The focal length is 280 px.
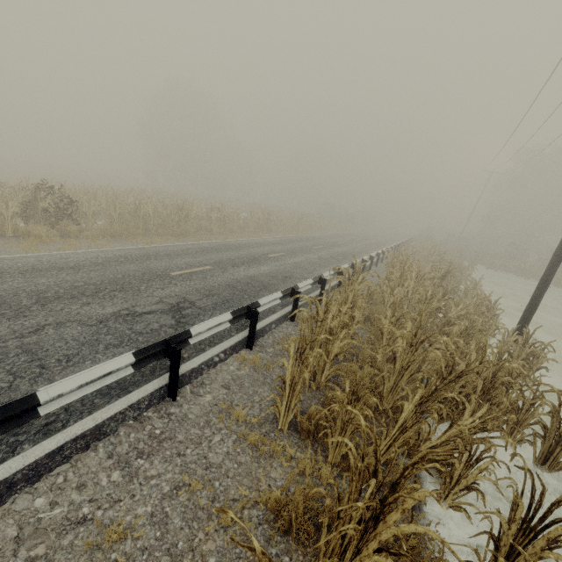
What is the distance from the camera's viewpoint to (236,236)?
61.7 ft

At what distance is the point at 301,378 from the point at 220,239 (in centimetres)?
1386

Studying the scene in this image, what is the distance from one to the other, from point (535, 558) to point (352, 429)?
1.80 metres

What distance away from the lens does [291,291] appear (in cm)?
747

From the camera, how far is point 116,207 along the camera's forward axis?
1354cm

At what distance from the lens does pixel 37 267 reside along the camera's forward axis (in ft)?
24.3

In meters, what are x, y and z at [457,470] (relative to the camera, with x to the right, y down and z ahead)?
(2.24, 2.41, 3.58)

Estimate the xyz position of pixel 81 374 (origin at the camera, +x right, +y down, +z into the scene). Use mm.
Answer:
(-2231, 1045, 3139)

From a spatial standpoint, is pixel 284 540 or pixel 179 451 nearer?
pixel 284 540

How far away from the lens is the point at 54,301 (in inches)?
228

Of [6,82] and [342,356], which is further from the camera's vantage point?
[6,82]

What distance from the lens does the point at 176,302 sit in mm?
6895

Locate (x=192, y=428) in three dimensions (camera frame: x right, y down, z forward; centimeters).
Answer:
(-120, 200, 383)

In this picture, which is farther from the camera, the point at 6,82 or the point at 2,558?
the point at 6,82

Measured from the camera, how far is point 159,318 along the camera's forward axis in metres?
6.02

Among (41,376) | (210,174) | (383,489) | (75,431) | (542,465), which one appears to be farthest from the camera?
(210,174)

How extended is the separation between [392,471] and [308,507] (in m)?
1.65

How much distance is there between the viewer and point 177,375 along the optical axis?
13.3 feet

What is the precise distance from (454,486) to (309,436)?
1937 millimetres

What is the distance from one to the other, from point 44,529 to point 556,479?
7376 millimetres

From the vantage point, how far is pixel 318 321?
4.92 metres

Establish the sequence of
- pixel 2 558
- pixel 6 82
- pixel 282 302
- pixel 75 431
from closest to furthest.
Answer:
pixel 2 558
pixel 75 431
pixel 282 302
pixel 6 82
